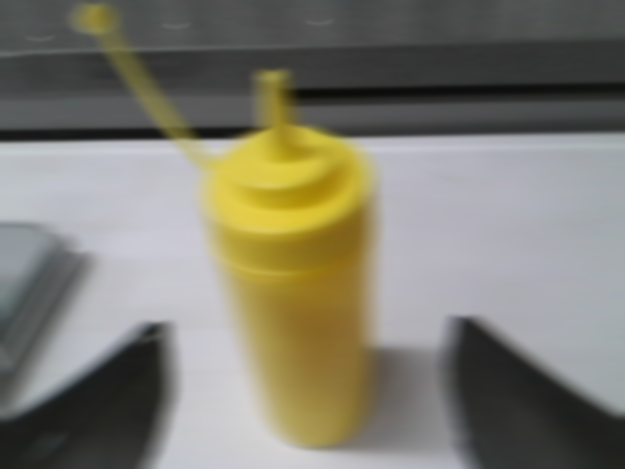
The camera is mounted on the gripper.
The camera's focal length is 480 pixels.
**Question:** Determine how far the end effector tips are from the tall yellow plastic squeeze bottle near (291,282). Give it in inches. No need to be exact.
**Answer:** 2

